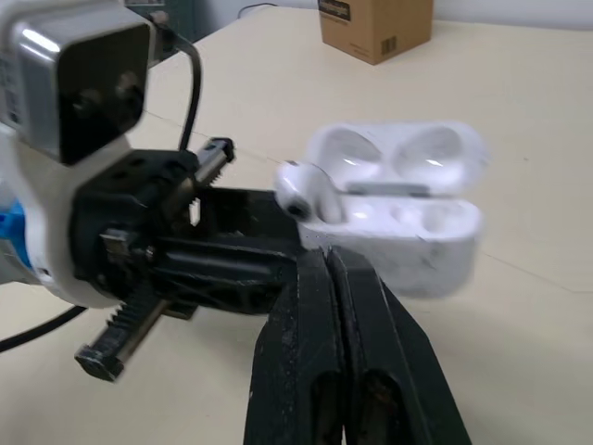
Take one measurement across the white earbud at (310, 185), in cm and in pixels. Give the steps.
Physical size ≈ 1.6 cm
Edges: (307, 220), (313, 165)
Apparent size = √((313 − 307)² + (220 − 165)²) = 55 px
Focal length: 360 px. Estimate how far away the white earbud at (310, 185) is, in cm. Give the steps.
Depth = focal length × physical size / apparent size = 360 × 1.6 / 55 = 10.5 cm
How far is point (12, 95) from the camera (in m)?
0.103
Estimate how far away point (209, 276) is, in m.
0.116
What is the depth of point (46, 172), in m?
0.120
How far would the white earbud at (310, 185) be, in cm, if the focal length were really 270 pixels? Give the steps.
Depth = focal length × physical size / apparent size = 270 × 1.6 / 55 = 7.9 cm
